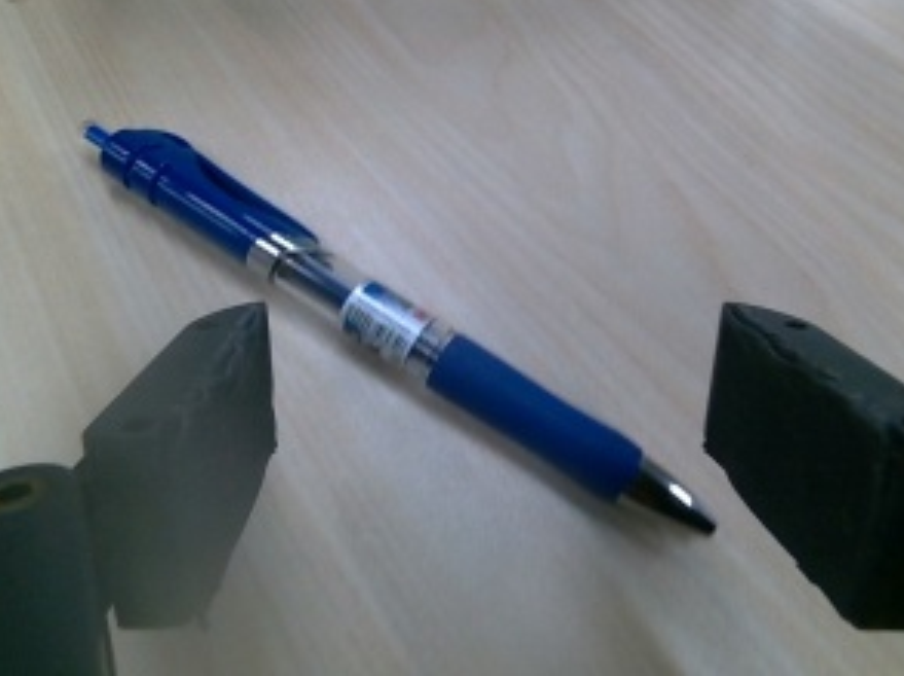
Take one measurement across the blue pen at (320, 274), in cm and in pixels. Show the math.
Actual span ≈ 14.9 cm
Endpoints: (101, 127), (700, 529)
Apparent span = √((700 - 101)² + (529 - 127)²) = 721 px
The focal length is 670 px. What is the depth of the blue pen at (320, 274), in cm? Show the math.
Distance = focal length × actual span / apparent span = 670 × 14.9 / 721 = 13.8 cm
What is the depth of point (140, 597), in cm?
6.6
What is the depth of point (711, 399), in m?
0.095
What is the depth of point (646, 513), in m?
0.121
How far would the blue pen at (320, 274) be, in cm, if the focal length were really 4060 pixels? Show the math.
Distance = focal length × actual span / apparent span = 4060 × 14.9 / 721 = 83.9 cm
